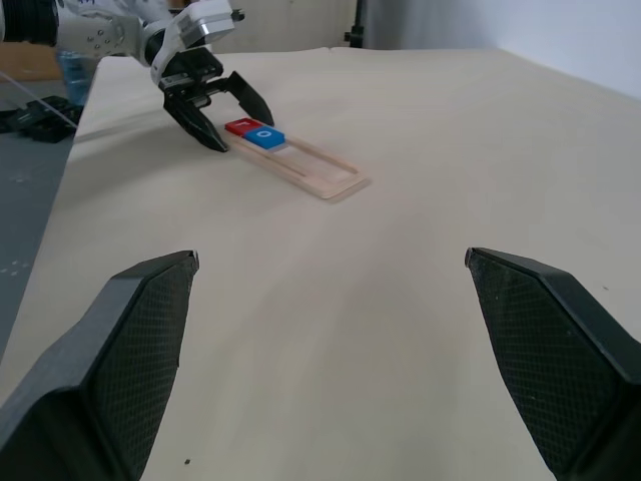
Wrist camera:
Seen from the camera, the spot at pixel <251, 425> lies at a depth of 7 inches.
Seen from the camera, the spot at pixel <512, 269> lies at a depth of 3 inches.
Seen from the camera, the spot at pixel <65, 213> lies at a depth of 13 inches.
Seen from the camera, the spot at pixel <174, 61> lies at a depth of 16 inches.
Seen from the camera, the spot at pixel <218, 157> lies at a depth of 17 inches.
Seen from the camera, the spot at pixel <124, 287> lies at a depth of 3 inches.
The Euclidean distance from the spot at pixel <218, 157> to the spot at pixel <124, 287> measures 14 inches.
